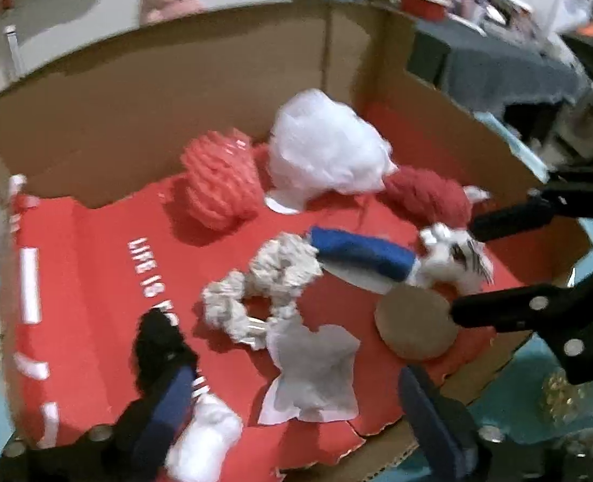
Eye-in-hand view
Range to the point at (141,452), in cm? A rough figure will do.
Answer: 7
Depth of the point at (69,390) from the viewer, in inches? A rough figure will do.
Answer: 5
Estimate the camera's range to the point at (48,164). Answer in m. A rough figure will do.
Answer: 0.19
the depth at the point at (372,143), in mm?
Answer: 235
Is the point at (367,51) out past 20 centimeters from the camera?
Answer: Yes.
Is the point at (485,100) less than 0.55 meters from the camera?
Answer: No.
